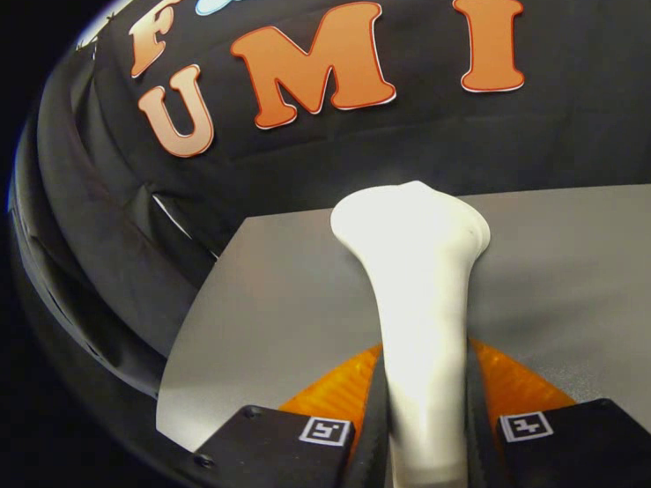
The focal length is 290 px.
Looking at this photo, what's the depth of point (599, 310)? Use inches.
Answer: The camera is 4.5 inches from point (599, 310).
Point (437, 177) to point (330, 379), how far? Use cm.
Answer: I'd say 81.2 centimetres.
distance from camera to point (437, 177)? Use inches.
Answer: Depth: 31.3 inches.
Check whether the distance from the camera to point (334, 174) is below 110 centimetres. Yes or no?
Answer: yes
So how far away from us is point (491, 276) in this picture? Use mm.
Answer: Estimated at 173 millimetres.
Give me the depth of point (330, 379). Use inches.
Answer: It's about 4.5 inches away.
